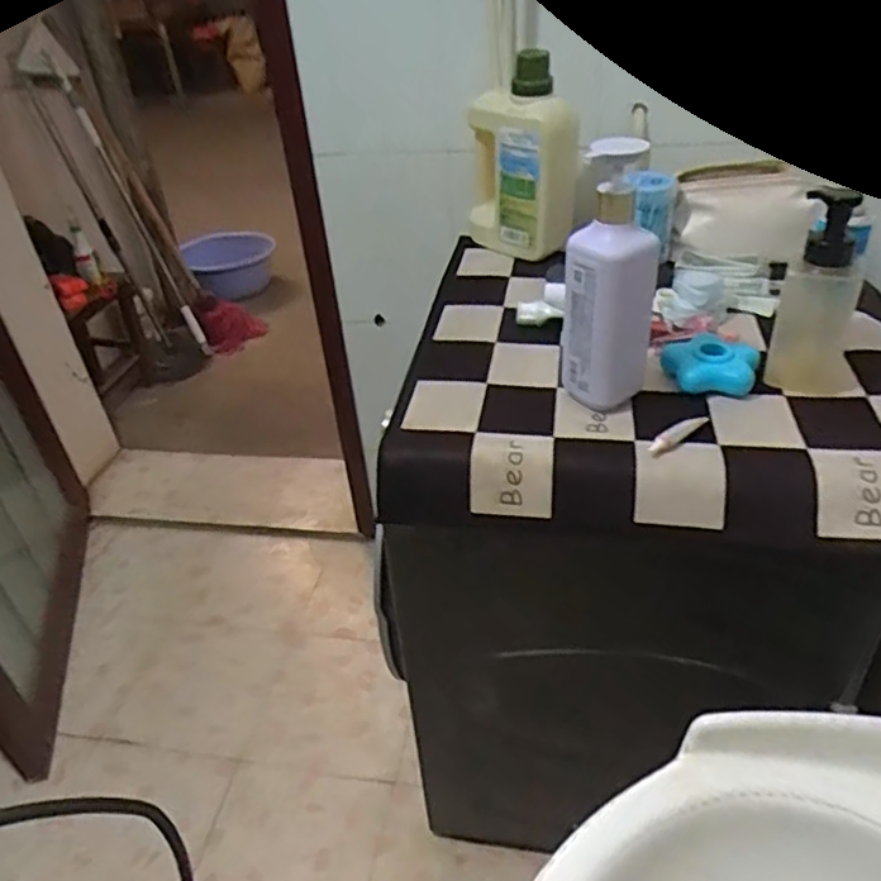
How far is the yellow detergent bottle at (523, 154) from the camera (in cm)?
103.7
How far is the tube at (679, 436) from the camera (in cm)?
71.5
